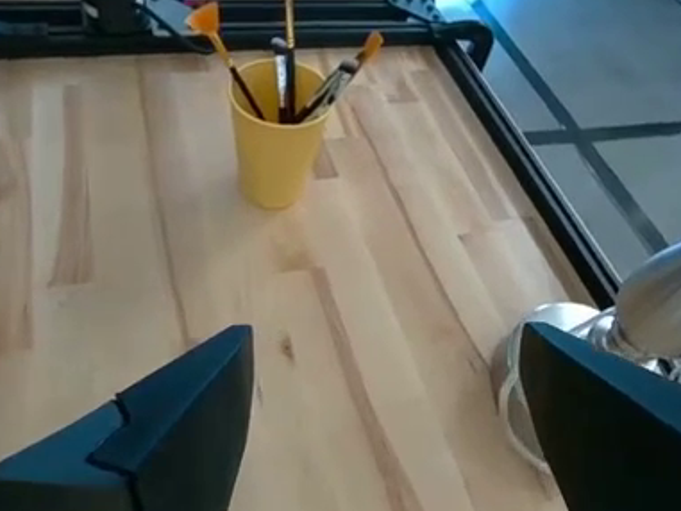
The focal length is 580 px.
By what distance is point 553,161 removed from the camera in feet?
6.373

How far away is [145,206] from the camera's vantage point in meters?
0.489

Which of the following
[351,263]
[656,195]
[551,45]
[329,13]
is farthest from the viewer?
[551,45]

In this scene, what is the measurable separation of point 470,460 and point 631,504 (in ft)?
1.162

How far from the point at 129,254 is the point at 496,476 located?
318 mm

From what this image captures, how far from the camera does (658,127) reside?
2176 millimetres

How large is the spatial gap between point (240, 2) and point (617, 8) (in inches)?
104.01

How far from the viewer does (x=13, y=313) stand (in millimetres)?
411

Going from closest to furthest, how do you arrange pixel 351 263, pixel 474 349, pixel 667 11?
pixel 474 349 → pixel 351 263 → pixel 667 11

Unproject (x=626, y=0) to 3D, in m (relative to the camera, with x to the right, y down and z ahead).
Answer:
(1.377, -1.226, 2.773)

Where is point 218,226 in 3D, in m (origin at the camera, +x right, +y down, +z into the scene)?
(-0.102, -0.025, 0.490)

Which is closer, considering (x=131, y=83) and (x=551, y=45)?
(x=131, y=83)

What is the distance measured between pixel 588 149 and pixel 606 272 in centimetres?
168.0

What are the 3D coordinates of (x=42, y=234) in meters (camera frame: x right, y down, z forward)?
(-0.233, -0.016, 0.456)

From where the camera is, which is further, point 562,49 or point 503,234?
point 562,49

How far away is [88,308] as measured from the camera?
424 mm

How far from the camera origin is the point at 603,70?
2.354 metres

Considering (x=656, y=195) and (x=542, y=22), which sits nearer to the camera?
(x=656, y=195)

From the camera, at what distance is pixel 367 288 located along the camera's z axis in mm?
478

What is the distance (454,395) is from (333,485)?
0.373 feet

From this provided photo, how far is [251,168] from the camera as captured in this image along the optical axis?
478mm

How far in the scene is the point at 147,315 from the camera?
0.429m

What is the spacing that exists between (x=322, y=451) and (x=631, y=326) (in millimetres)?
212
